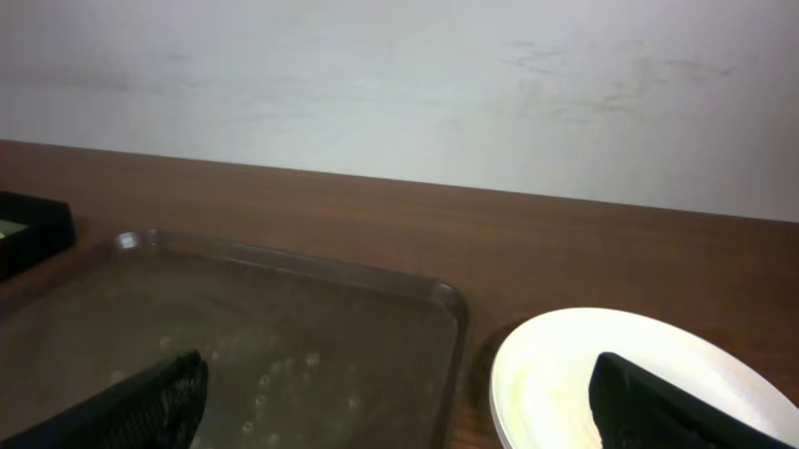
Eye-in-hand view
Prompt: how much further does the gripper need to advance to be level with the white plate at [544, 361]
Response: About 17 cm

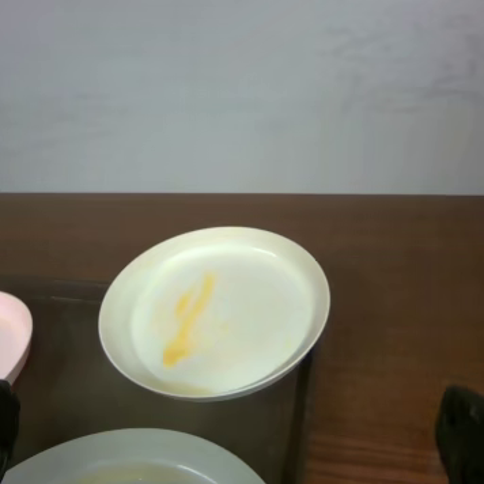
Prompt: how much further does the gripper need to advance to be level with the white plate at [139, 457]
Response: About 11 cm

